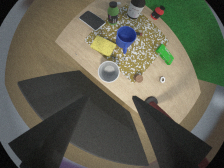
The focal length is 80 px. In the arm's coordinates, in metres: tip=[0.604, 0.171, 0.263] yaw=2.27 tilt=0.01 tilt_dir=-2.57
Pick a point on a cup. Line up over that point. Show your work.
Cup: pixel (108, 71)
Going straight down, the gripper lands at: (111, 77)
Gap right in the image ~ -0.014 m
Gap up in the image ~ 0.024 m
Image right, in the arm's axes = (cos(yaw), sin(yaw)) = (cos(2.27), sin(2.27)) = (-0.644, 0.765)
Image up, in the arm's axes = (-sin(yaw), cos(yaw)) = (-0.765, -0.644)
Move = gap right * image right + gap up * image up = -0.014 * (-0.644, 0.765) + 0.024 * (-0.765, -0.644) = (-0.009, -0.026) m
Goal = tip + move = (0.604, 0.171) + (-0.009, -0.026) = (0.595, 0.145) m
Distance to move = sqrt((-0.009)**2 + (-0.026)**2) = 0.028 m
Lined up before moving (within 0.02 m)? 0.028 >= 0.02, so no
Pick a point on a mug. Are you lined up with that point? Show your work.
Mug: pixel (125, 37)
Going straight down, the gripper lands at: (111, 77)
Gap right in the image ~ 0.067 m
Gap up in the image ~ 0.202 m
Image right, in the arm's axes = (cos(yaw), sin(yaw)) = (cos(2.27), sin(2.27)) = (-0.644, 0.765)
Image up, in the arm's axes = (-sin(yaw), cos(yaw)) = (-0.765, -0.644)
Move = gap right * image right + gap up * image up = 0.067 * (-0.644, 0.765) + 0.202 * (-0.765, -0.644) = (-0.198, -0.079) m
Goal = tip + move = (0.604, 0.171) + (-0.198, -0.079) = (0.406, 0.092) m
Distance to move = sqrt((-0.198)**2 + (-0.079)**2) = 0.213 m
Lined up (within 0.02 m)? 0.213 >= 0.02, so no
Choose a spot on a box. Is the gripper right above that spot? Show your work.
Box: pixel (165, 54)
Going straight down, the gripper lands at: (111, 77)
Gap right in the image ~ 0.279 m
Gap up in the image ~ 0.135 m
Image right, in the arm's axes = (cos(yaw), sin(yaw)) = (cos(2.27), sin(2.27)) = (-0.644, 0.765)
Image up, in the arm's axes = (-sin(yaw), cos(yaw)) = (-0.765, -0.644)
Move = gap right * image right + gap up * image up = 0.279 * (-0.644, 0.765) + 0.135 * (-0.765, -0.644) = (-0.283, 0.126) m
Goal = tip + move = (0.604, 0.171) + (-0.283, 0.126) = (0.321, 0.297) m
Distance to move = sqrt((-0.283)**2 + 0.126**2) = 0.310 m
Lined up (within 0.02 m)? 0.310 >= 0.02, so no
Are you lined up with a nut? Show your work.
Nut: pixel (123, 57)
Going straight down, the gripper lands at: (111, 77)
Gap right in the image ~ 0.054 m
Gap up in the image ~ 0.093 m
Image right, in the arm's axes = (cos(yaw), sin(yaw)) = (cos(2.27), sin(2.27)) = (-0.644, 0.765)
Image up, in the arm's axes = (-sin(yaw), cos(yaw)) = (-0.765, -0.644)
Move = gap right * image right + gap up * image up = 0.054 * (-0.644, 0.765) + 0.093 * (-0.765, -0.644) = (-0.106, -0.019) m
Goal = tip + move = (0.604, 0.171) + (-0.106, -0.019) = (0.498, 0.152) m
Distance to move = sqrt((-0.106)**2 + (-0.019)**2) = 0.108 m
Lined up (within 0.02 m)? 0.108 >= 0.02, so no
